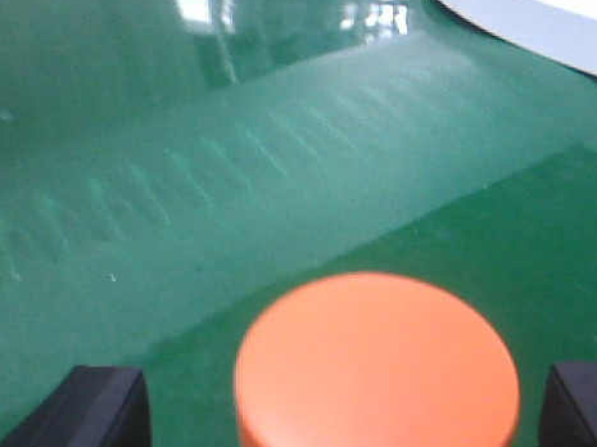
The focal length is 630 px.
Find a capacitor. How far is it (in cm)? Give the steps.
Location: (376, 396)
Edge pixels: (238, 420), (518, 420)
Apparent span = 518 − 238 = 280 px
Actual span ≈ 4.1 cm
Distance = focal length × actual span ÷ apparent span = 630 × 4.1 ÷ 280 = 9.2 cm
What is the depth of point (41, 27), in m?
0.414
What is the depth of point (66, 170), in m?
0.282
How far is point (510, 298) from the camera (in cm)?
22.9
